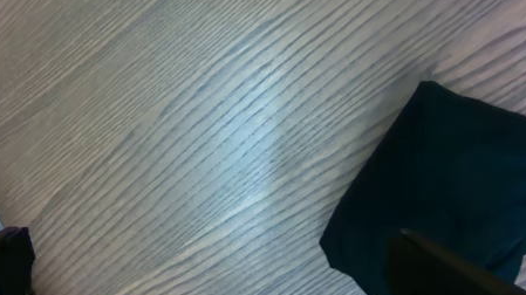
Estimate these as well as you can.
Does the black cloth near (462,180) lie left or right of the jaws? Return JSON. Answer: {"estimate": "right"}
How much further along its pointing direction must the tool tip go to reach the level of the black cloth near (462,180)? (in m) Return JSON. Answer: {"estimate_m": 0.162}
